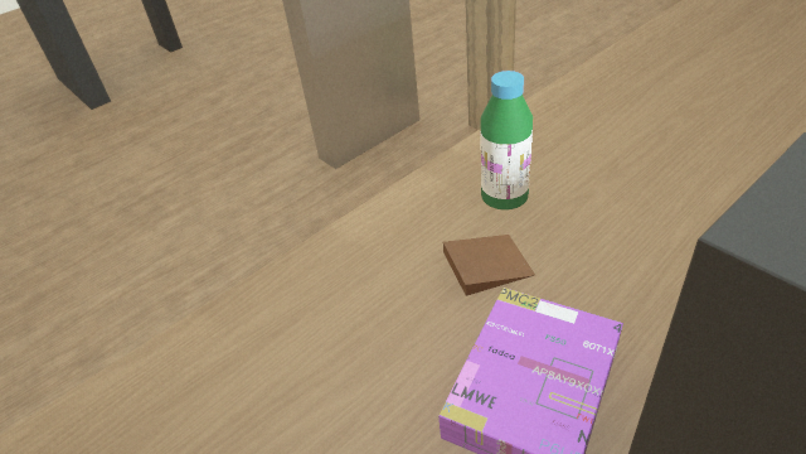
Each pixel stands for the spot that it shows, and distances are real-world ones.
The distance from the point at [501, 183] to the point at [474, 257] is 9.0 centimeters.
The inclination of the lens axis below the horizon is 42 deg.
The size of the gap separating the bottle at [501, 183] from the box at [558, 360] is 13.9 centimeters.
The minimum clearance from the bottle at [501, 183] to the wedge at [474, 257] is 3.8 centimeters.
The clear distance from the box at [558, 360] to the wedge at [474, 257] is 2.9 centimeters.
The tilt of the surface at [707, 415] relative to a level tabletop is 90 deg.
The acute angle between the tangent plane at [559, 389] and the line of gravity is 90 deg.
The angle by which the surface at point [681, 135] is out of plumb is 90 deg.
